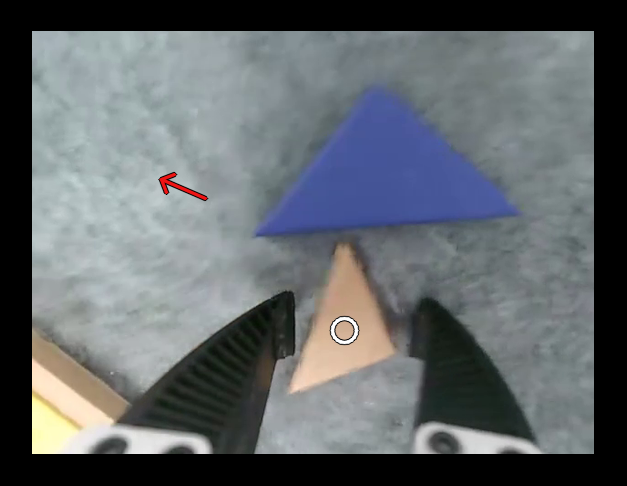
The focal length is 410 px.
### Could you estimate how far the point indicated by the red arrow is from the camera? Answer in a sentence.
From the viewpoint of this photo, the point indicated by the red arrow is 4.6 inches away.

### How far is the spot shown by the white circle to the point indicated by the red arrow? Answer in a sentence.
distance from the spot shown by the white circle to the point indicated by the red arrow is roughly 2.6 inches

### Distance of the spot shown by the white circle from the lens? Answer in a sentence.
The depth at the spot shown by the white circle is 4.6 inches.

